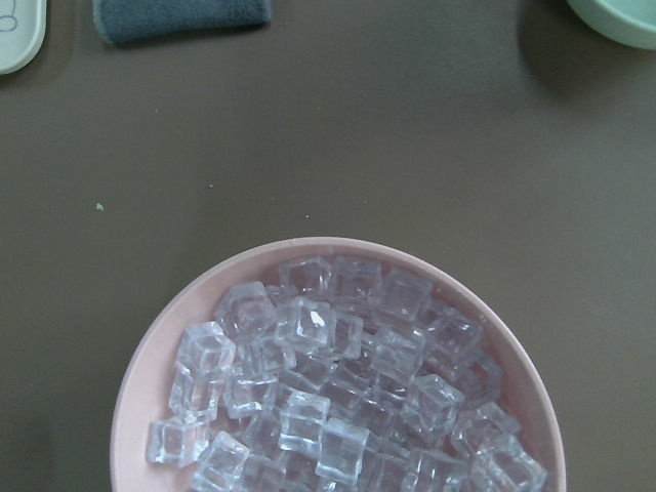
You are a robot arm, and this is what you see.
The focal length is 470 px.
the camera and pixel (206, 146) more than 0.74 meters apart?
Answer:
No
